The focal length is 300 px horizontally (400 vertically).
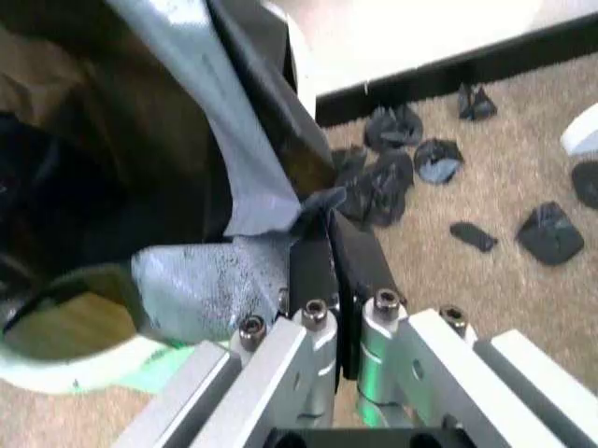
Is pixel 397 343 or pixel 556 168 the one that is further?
pixel 556 168

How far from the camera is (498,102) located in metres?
0.466

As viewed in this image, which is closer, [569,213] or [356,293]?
[356,293]

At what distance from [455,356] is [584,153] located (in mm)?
484

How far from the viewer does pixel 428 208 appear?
429 millimetres

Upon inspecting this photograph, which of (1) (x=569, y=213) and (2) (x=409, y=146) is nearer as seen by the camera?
(1) (x=569, y=213)

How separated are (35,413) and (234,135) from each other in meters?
0.568

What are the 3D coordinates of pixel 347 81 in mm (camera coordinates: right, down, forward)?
(84, -175, 491)

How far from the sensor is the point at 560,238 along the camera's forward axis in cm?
35.7

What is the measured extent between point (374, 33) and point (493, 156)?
0.217 m

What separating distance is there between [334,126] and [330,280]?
469 millimetres

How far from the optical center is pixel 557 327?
12.63 inches

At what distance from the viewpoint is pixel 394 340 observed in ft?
0.270

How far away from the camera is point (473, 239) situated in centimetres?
38.8

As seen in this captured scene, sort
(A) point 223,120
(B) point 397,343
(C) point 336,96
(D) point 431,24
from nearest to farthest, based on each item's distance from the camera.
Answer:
(B) point 397,343 → (A) point 223,120 → (D) point 431,24 → (C) point 336,96

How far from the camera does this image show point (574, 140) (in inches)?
15.17

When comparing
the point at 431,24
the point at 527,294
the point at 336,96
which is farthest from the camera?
the point at 336,96

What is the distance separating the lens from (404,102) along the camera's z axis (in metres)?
0.508

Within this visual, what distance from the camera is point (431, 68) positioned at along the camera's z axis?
18.59 inches

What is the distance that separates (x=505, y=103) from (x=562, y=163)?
10.6cm

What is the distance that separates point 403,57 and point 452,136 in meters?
0.119

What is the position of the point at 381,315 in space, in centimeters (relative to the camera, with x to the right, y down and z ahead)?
(2.5, 1.9, 8.6)

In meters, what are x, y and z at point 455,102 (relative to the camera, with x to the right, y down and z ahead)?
(0.259, -0.150, 0.488)
